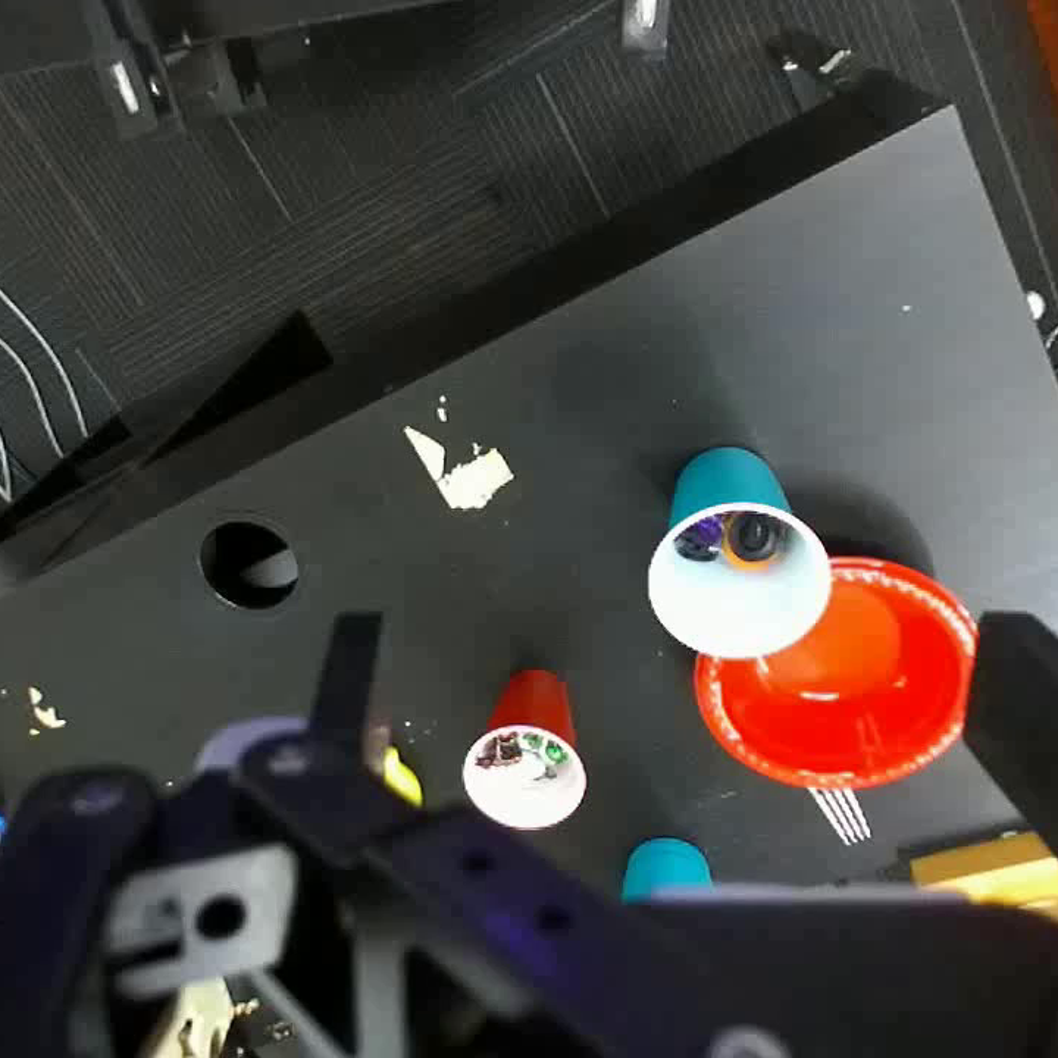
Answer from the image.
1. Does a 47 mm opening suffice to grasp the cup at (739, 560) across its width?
No
